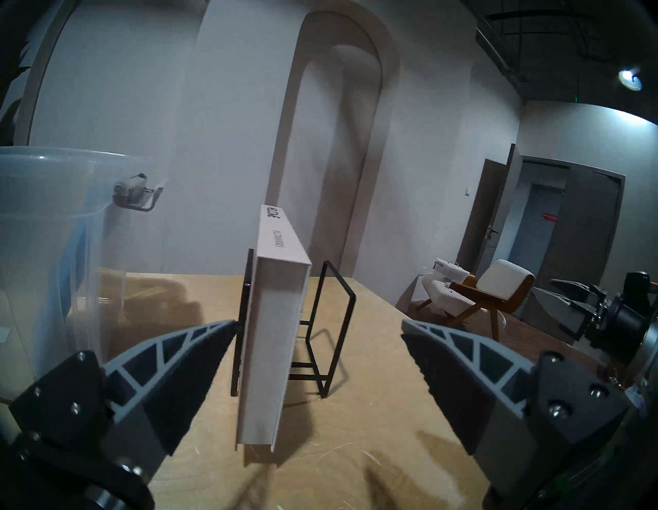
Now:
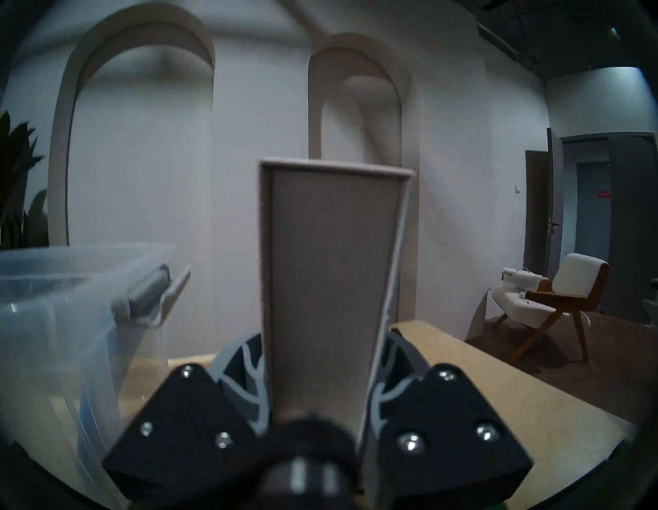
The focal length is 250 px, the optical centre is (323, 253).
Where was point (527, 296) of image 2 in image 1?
[451, 286]
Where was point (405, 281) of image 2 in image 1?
[348, 252]
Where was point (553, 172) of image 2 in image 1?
[505, 185]
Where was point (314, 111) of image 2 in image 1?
[298, 66]
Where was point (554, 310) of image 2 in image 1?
[474, 303]
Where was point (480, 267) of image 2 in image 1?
[417, 253]
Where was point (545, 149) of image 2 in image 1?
[504, 162]
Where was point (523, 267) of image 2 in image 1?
[455, 262]
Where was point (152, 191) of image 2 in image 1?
[117, 112]
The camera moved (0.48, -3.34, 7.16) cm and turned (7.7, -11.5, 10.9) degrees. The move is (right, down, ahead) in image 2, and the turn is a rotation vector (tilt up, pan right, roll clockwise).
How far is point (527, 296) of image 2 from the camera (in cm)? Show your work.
In image 1: (451, 286)
Lens distortion: too large to triangulate
Depth ≈ 162.9 cm
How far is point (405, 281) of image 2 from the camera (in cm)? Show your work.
In image 1: (348, 252)
Lens distortion: small
With the camera's turn undone = (348, 252) rotated by (-7.7, 11.5, -10.9) degrees = (403, 276)
Shift in y = 276 - 281 = -5 px, too small to triangulate
Depth ≈ 181.9 cm
